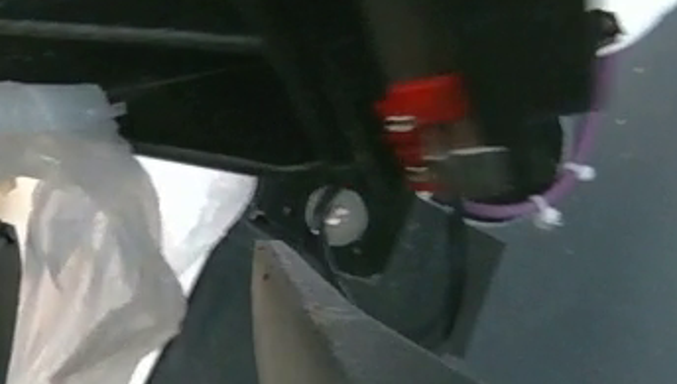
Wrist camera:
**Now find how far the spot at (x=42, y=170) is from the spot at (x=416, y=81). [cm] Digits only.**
6.5

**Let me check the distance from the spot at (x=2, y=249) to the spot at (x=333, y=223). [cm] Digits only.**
30.2

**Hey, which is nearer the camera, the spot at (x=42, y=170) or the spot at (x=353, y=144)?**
spot at (x=353, y=144)

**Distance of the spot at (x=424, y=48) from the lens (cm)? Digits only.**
7.2

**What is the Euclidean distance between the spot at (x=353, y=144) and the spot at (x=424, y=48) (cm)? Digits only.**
1.9

